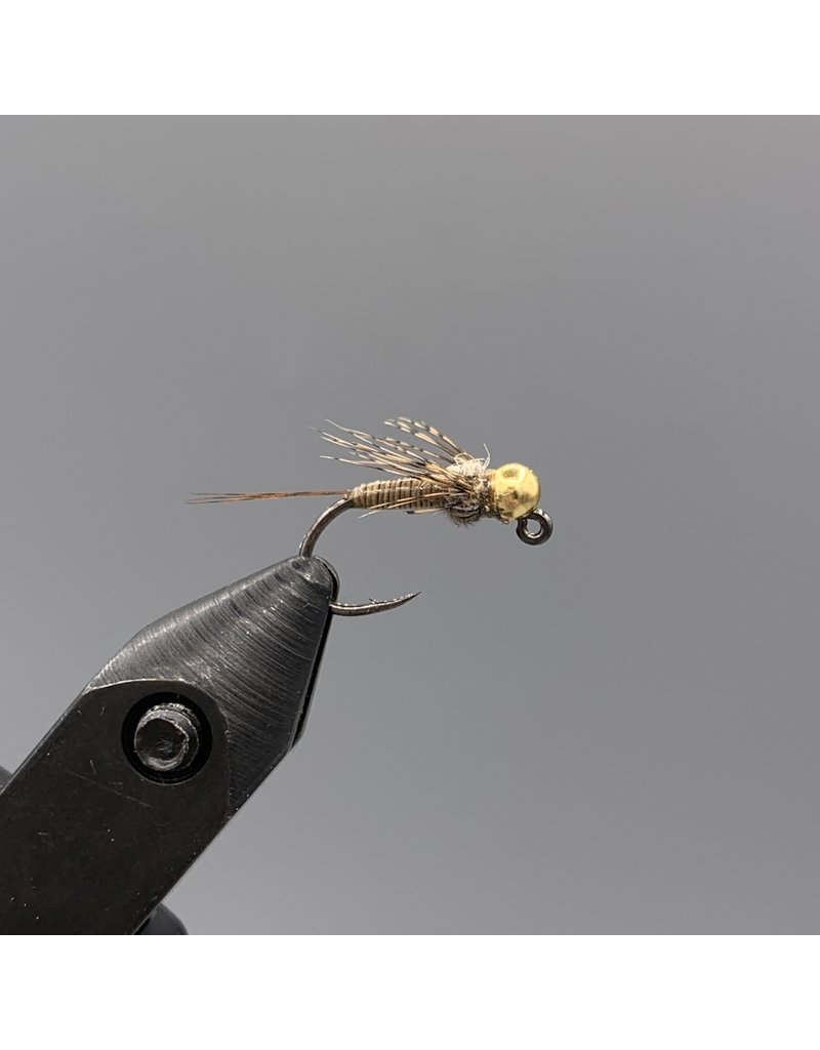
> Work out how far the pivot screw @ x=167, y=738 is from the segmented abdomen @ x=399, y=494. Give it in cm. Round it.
approximately 2 centimetres
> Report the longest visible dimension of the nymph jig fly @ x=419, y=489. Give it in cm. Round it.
approximately 2 centimetres
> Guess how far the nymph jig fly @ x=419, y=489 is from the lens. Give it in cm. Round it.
approximately 9 centimetres
